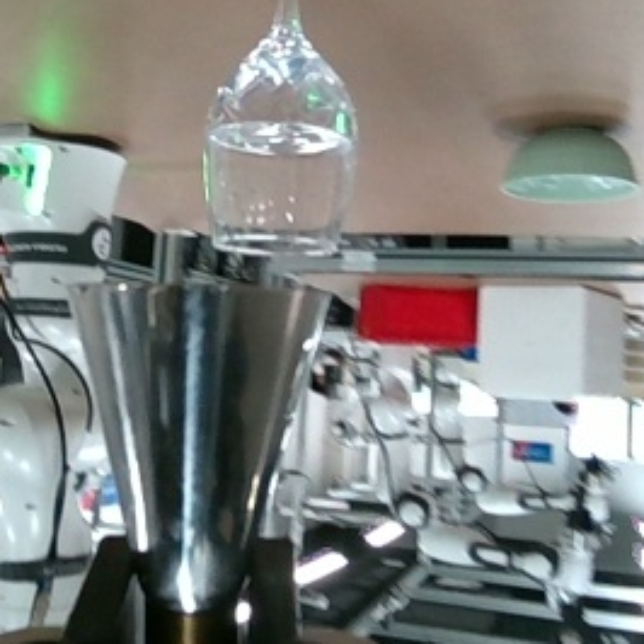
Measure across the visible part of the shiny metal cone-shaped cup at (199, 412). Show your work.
Actual size ≈ 4.7 cm
Edges: (199, 286), (199, 611)
Size in the image = 611 − 286 = 325 px
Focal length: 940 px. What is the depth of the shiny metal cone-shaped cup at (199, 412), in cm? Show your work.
Depth = focal length × actual size / size in the image = 940 × 4.7 / 325 = 13.6 cm
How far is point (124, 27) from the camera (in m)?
0.726
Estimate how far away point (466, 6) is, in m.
0.645
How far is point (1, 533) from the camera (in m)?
1.037
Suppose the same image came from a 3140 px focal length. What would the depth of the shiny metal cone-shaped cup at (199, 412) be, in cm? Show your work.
Depth = focal length × actual size / size in the image = 3140 × 4.7 / 325 = 45.4 cm
